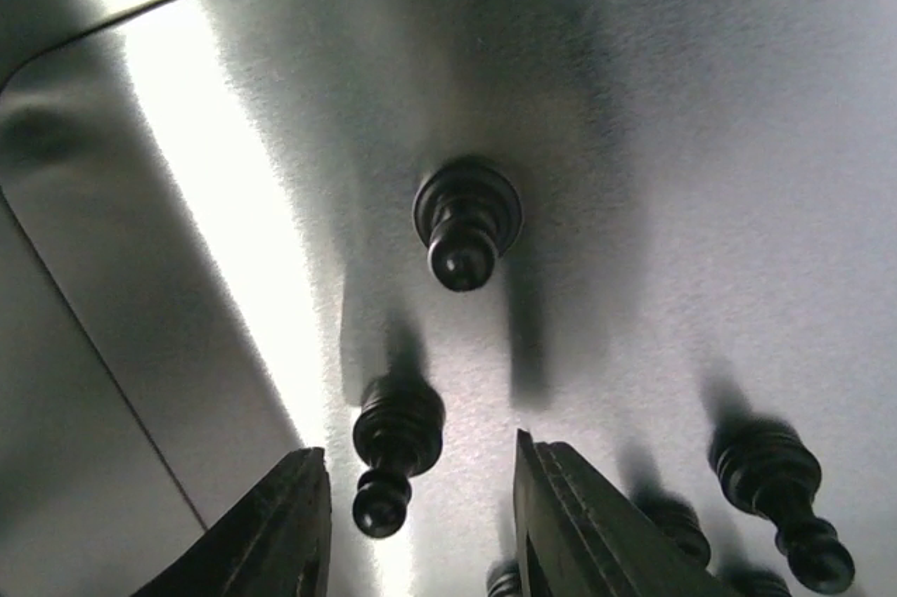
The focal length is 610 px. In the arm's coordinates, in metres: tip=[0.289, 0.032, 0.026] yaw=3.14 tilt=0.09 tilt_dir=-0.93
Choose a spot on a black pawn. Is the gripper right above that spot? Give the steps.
Black pawn: pixel (399, 422)
Spot straight below the gripper: (436, 450)
Gap right in the picture ≈ -0.006 m
Gap up in the picture ≈ 0.004 m
Picture right, in the arm's axes = (cos(yaw), sin(yaw)) = (cos(3.14), sin(3.14)) = (-1.000, 0.002)
Picture up, in the arm's axes = (-sin(yaw), cos(yaw)) = (-0.002, -1.000)
Move = gap right × picture right + gap up × picture up = -0.006 × (-1.000, 0.002) + 0.004 × (-0.002, -1.000) = (0.006, -0.004) m
Goal = tip + move = (0.289, 0.032) + (0.006, -0.004) = (0.295, 0.028) m
Length of the move = √(0.006² + (-0.004)²) = 0.007 m
Lined up (within 0.02 m)? 0.007 < 0.02, so yes
